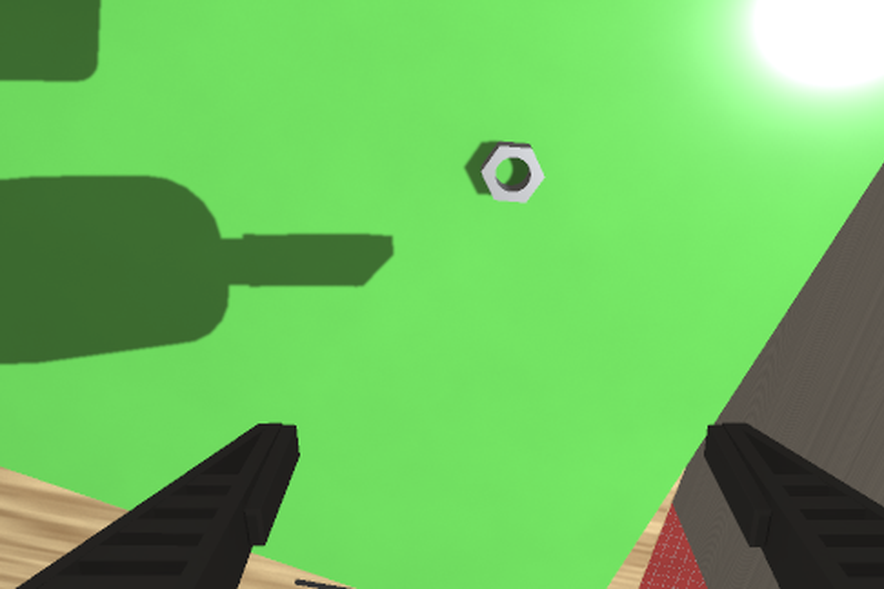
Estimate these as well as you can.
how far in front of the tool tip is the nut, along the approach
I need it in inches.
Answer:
4.0 inches
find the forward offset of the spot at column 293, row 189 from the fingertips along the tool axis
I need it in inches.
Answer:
4.3 inches
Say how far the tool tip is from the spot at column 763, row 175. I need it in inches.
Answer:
5.4 inches
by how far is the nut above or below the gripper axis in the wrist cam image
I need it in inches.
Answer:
up: 0.5 inches
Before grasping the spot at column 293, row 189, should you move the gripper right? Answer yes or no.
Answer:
no
